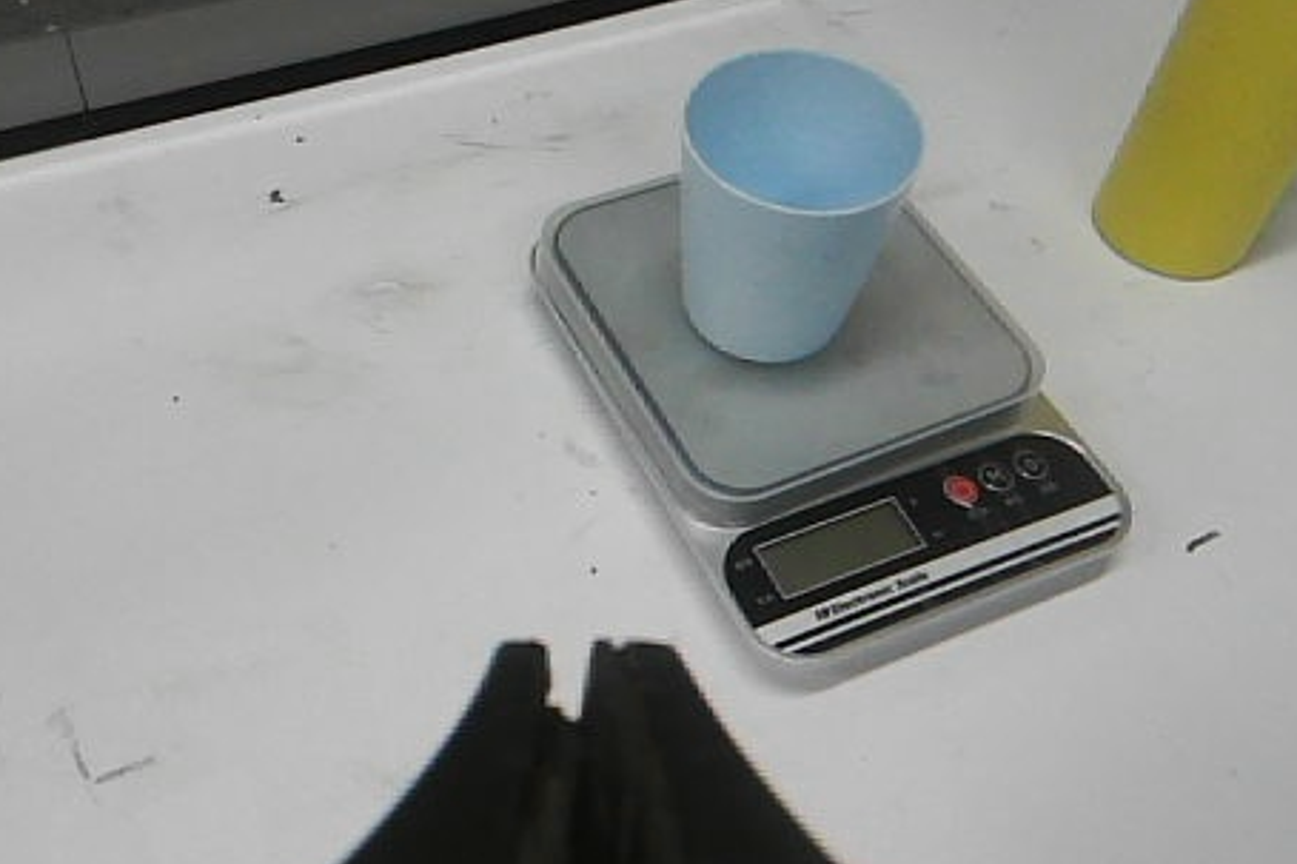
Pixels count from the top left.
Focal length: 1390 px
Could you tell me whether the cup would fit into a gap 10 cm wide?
Yes
